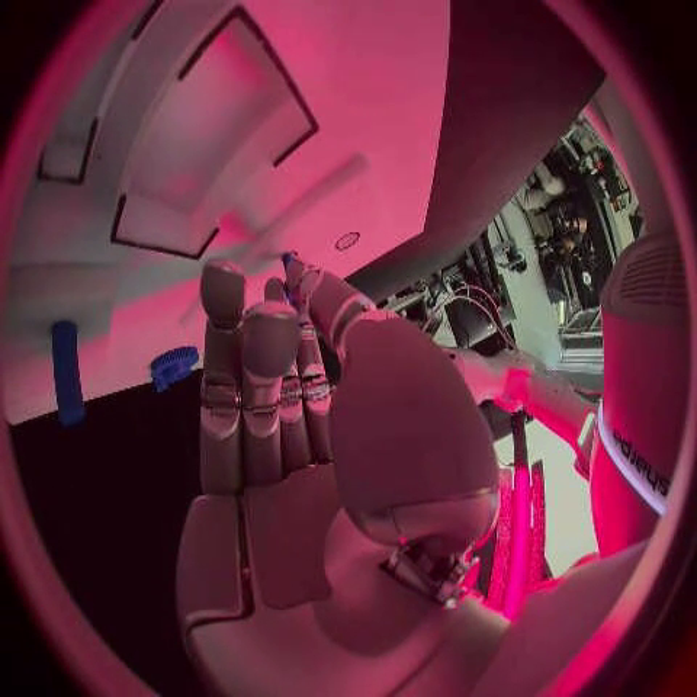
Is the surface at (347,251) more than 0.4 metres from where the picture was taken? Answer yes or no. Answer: no
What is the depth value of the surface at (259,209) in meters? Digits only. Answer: 0.085
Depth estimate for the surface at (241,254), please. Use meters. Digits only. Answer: 0.108
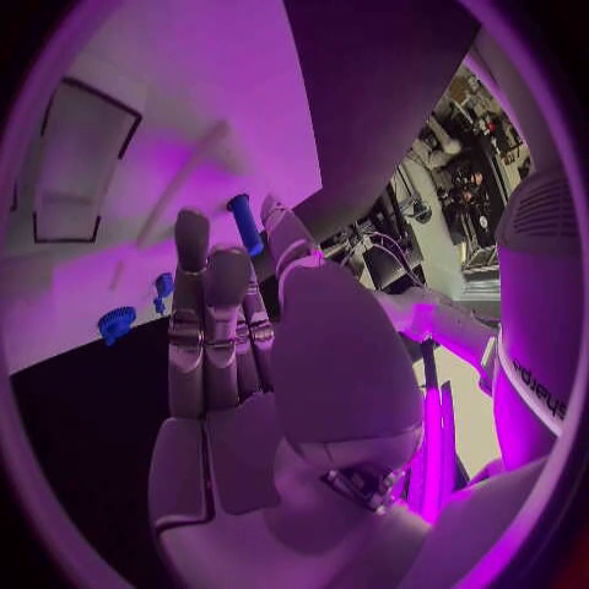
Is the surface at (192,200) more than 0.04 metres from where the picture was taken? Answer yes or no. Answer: yes
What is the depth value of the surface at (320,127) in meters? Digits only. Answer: 0.114
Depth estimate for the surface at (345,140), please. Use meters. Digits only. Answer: 0.144
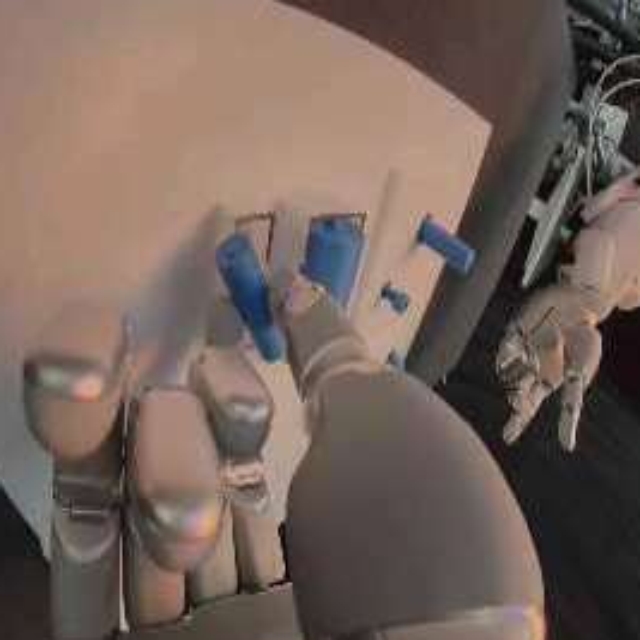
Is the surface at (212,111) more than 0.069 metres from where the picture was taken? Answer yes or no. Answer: yes
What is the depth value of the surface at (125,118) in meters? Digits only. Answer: 0.084
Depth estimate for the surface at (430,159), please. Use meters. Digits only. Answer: 0.227
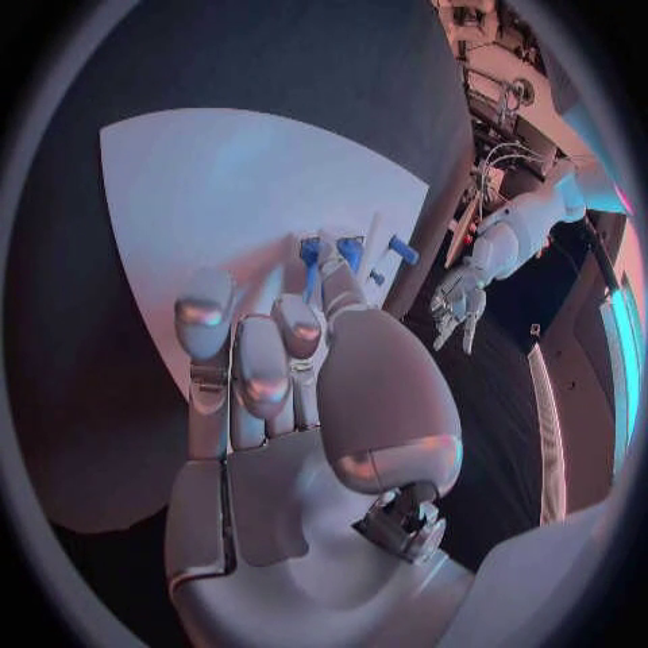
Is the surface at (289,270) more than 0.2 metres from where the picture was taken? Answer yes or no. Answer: no
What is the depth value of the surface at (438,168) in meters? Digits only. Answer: 0.256
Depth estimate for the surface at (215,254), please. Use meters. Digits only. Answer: 0.101
